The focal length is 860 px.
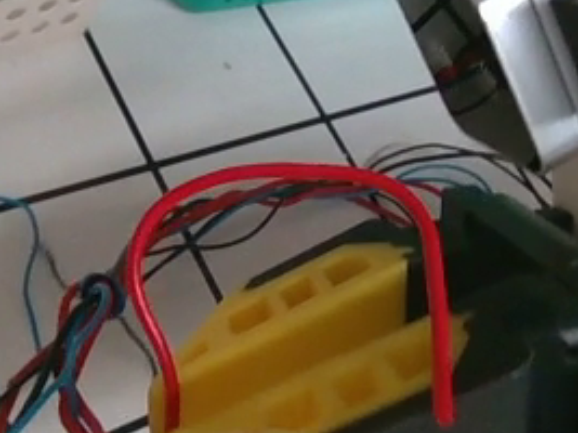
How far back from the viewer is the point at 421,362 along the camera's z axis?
0.516ft

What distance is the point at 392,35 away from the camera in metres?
0.480

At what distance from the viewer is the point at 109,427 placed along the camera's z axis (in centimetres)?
31.6

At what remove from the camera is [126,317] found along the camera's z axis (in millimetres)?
339

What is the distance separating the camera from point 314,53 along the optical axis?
0.449 m

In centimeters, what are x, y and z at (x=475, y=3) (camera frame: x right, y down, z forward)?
(3.2, -3.7, 15.0)

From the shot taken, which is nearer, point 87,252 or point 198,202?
point 87,252

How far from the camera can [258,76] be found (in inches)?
16.76

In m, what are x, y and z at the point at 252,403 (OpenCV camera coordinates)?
(-0.007, 0.035, 0.165)

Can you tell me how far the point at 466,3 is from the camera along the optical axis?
15.2 centimetres

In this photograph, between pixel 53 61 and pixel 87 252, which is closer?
pixel 87 252

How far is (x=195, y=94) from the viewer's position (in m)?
0.404

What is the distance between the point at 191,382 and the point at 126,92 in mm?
235

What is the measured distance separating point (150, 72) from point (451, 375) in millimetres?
282

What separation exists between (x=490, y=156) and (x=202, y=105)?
0.160 m

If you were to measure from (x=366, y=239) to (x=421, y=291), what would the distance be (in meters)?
0.021

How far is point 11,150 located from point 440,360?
25.1 centimetres

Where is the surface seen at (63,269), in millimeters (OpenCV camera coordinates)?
(-89, 21, 336)

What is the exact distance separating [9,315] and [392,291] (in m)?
0.186

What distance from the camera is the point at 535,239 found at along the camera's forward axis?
18.3cm
